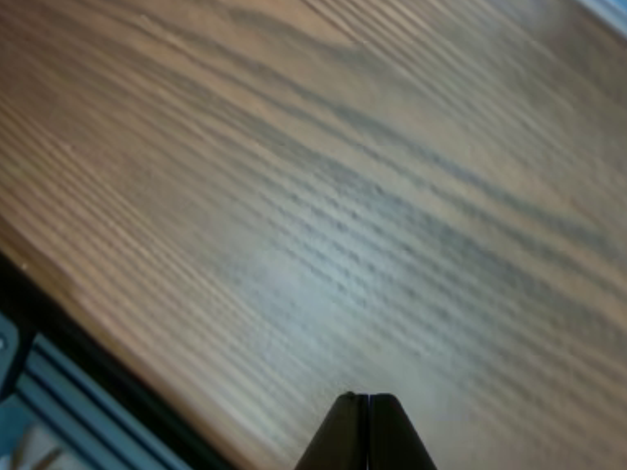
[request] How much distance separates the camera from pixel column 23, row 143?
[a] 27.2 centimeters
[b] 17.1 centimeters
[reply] a
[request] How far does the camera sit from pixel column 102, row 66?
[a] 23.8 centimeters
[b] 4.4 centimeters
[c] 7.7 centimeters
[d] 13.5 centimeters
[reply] a
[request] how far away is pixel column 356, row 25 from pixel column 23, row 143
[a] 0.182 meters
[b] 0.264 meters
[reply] a
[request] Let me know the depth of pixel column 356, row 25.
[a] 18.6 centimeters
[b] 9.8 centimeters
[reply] a
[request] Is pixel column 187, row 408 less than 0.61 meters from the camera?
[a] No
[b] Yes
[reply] b
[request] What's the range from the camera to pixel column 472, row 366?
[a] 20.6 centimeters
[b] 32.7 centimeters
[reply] a
